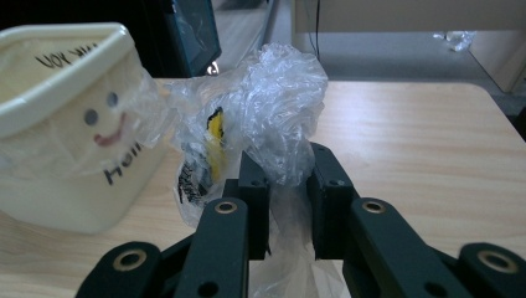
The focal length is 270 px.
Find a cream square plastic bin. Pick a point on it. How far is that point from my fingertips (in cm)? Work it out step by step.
Where the fingertips would meet: pixel (283, 164), depth ≈ 11.2 cm
Cream square plastic bin: pixel (77, 168), depth ≈ 21.7 cm
Forward = object depth - fingertip depth = 21.7 - 11.2 = 10.5 cm
Right of the fingertips ≈ -15.8 cm
Down from the fingertips ≈ 0.9 cm
Total distance = √(forward² + right² + down²) = √(10.5² + (-15.8)² + 0.9²) = 19.0 cm
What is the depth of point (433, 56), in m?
1.880
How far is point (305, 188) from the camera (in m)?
0.087
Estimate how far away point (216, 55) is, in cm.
199.7
